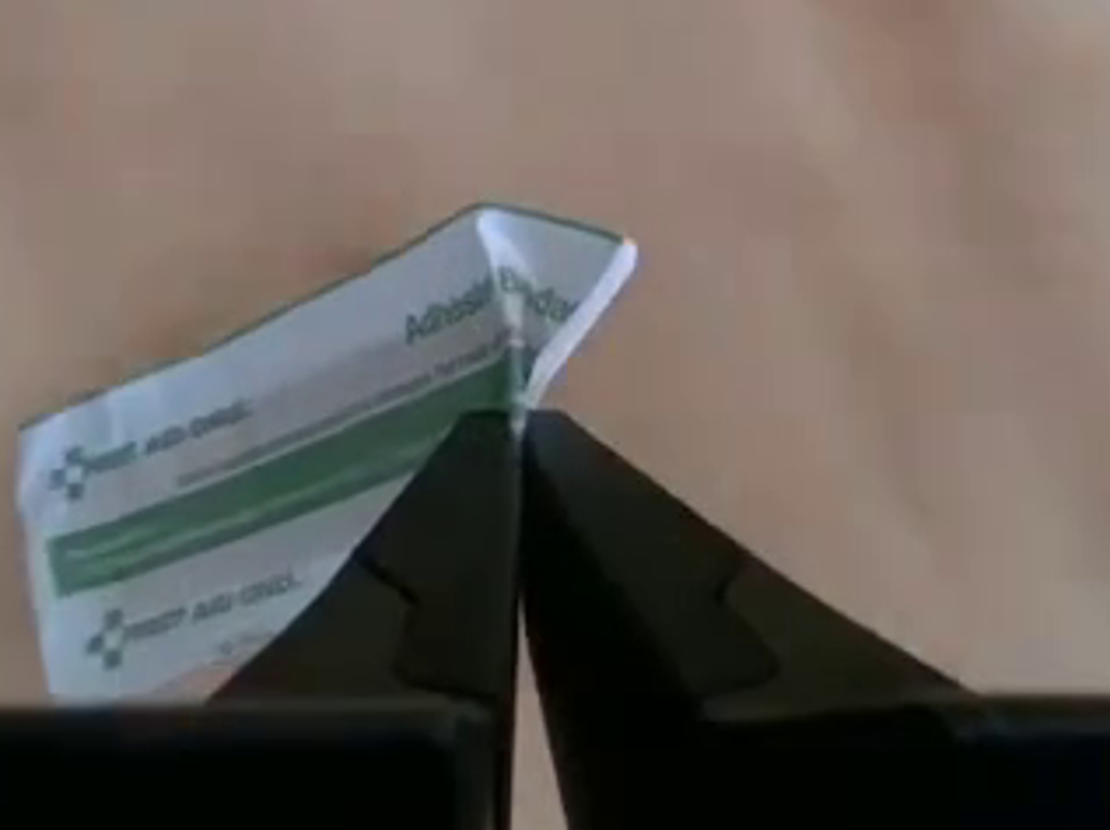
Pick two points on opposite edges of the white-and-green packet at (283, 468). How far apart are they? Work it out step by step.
Actual size ~ 7.6 cm
Opposite edges: (33, 591), (599, 315)
Apparent size = sqrt((599 - 33)**2 + (591 - 315)**2) = 630 px
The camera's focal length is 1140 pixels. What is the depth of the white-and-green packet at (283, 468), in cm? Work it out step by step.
Depth = focal length * actual size / apparent size = 1140 * 7.6 / 630 = 13.8 cm
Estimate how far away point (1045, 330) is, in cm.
13.4
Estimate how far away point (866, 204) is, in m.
0.135
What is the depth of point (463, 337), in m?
0.134
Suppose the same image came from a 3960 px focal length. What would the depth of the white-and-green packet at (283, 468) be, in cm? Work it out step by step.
Depth = focal length * actual size / apparent size = 3960 * 7.6 / 630 = 47.8 cm
